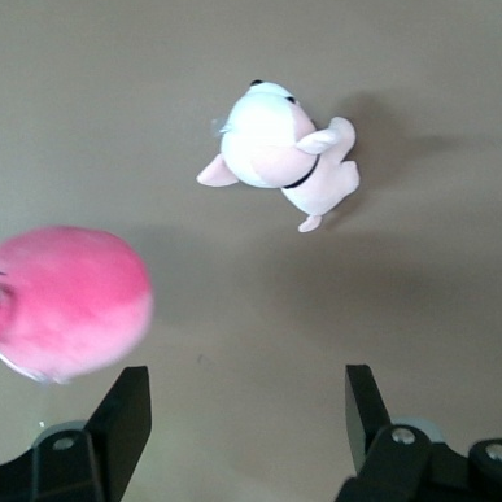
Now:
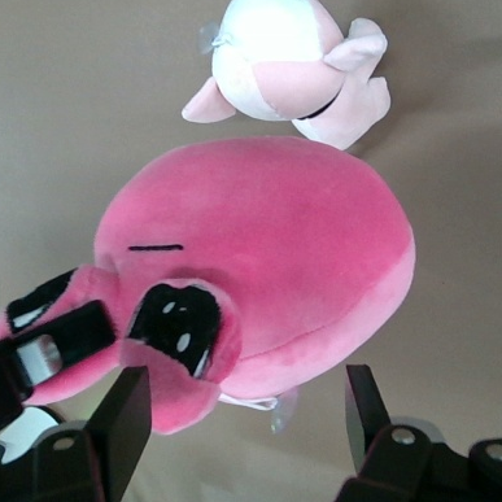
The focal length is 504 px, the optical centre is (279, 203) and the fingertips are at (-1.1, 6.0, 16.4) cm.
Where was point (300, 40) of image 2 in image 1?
[280, 132]
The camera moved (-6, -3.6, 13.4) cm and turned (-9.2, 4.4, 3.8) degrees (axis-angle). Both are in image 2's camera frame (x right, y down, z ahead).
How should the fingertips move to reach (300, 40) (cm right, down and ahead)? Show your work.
Match in image 1: (280, 132)
Lens distortion: small
Without the rotation = (280, 132) rotated by (9.2, -4.4, -3.8) degrees = (233, 48)
Disparity in x = 233 - 300 = -67 px
Pixels from centre = 233 - 279 = -46 px
Depth = (focal length · move right - pixels from centre · move ahead) / disparity = (504 · (-6) - (-46) · 13.4) / (-67) = (-3024 - (-616.4)) / (-67) = -2407.6 / (-67) = 35.9 cm
Right of the camera = (x - centre x) · depth / focal length = (300 - 279) · 35.9 / 504 = 1.5 cm
Down from the camera = (y - centre y) · depth / focal length = (40 - 203) · 35.9 / 504 = -11.6 cm
Offset = (right, down, depth) - fingertips = (1.5, -11.6, 35.9) - (-1.1, 6.0, 16.4) = (2.6, -17.6, 19.5) cm
Between the fingers? no
